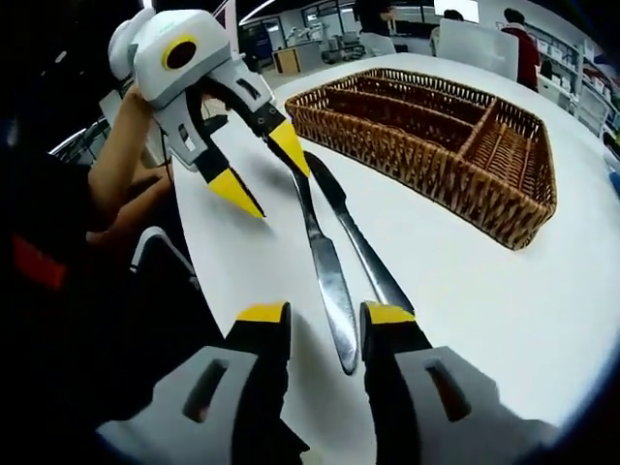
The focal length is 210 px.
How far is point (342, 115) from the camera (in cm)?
19.6
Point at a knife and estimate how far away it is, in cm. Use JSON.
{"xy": [334, 291], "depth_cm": 14.0}
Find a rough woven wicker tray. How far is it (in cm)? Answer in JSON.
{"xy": [470, 150], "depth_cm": 14.9}
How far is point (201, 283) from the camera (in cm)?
16.5
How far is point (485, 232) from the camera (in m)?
0.133
